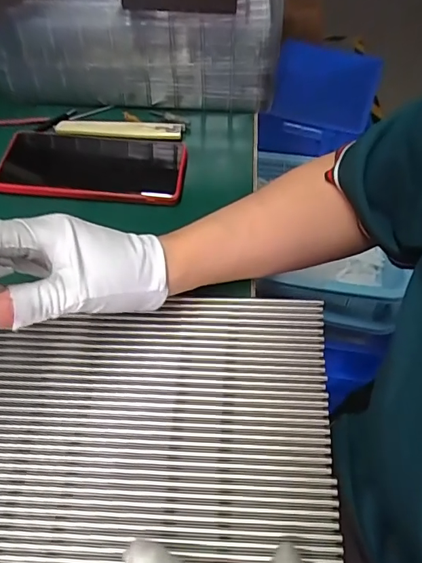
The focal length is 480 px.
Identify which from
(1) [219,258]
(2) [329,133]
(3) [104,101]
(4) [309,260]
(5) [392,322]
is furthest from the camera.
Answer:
(2) [329,133]

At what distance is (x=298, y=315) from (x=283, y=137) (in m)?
0.970

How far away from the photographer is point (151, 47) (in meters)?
0.449

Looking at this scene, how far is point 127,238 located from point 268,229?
100 millimetres

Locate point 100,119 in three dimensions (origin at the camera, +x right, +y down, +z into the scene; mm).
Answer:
(-112, -163, 484)

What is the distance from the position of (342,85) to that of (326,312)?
0.847m

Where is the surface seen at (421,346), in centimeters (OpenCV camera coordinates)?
(11.1, 3.4, 25.1)

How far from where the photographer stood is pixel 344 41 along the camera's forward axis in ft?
7.598

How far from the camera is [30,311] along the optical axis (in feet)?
0.828

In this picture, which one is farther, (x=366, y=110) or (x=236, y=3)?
(x=366, y=110)

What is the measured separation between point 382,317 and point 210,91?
1.499 ft

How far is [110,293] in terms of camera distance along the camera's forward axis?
27.7 cm

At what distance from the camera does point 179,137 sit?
471mm

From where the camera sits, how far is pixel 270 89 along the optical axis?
48.6 cm

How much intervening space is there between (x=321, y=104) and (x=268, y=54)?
3.093ft

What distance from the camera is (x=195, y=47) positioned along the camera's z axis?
0.452 m

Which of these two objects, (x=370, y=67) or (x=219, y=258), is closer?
(x=219, y=258)

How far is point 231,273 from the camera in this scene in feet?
1.138

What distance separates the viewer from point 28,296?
0.252 m

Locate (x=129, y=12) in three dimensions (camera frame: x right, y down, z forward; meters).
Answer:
(-0.072, -0.236, 0.427)

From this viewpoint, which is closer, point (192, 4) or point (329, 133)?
point (192, 4)

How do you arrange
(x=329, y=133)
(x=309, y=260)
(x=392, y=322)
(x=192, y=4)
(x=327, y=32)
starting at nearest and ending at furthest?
(x=309, y=260) → (x=192, y=4) → (x=392, y=322) → (x=329, y=133) → (x=327, y=32)

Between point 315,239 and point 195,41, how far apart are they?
0.758 feet
